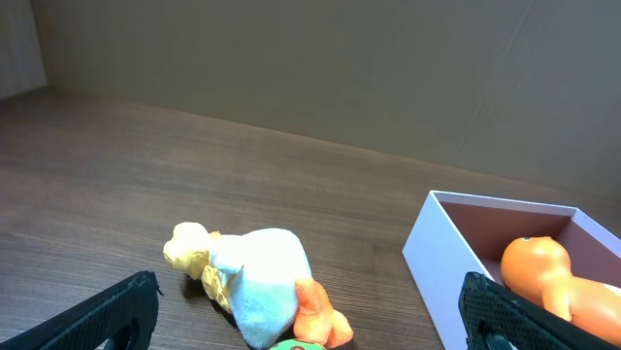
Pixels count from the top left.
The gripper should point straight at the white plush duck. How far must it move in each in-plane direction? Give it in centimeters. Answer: Left: 4.0 centimetres, then down: 10.6 centimetres
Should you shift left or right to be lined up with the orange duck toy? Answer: Right
